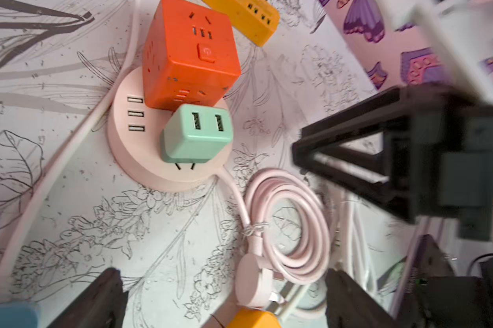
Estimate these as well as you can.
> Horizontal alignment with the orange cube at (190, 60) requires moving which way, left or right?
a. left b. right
a
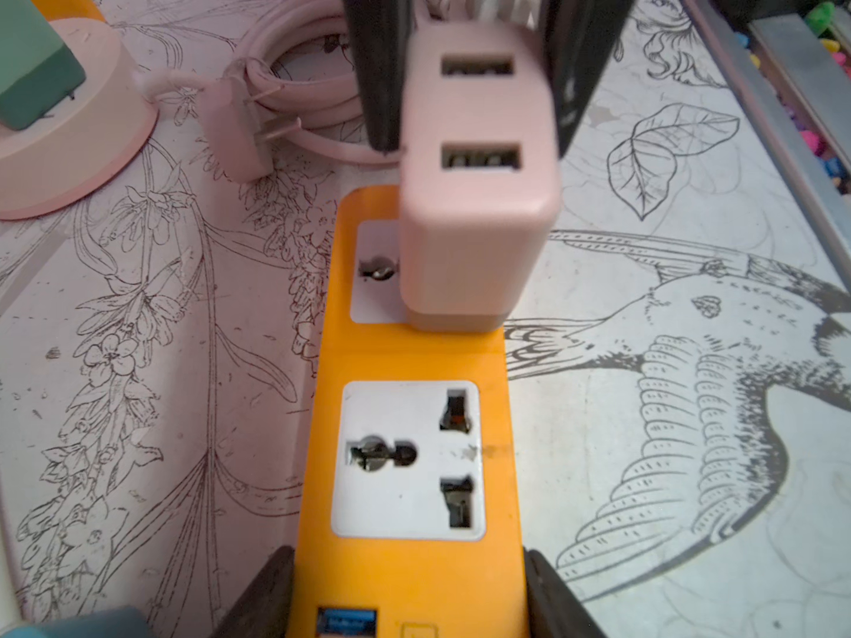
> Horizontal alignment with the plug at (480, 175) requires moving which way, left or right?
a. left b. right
b
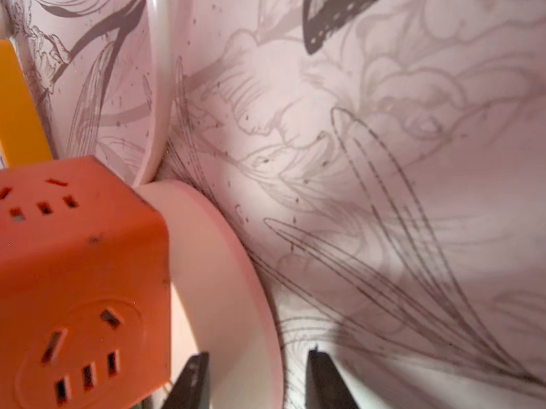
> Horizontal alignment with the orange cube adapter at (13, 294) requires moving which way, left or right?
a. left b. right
a
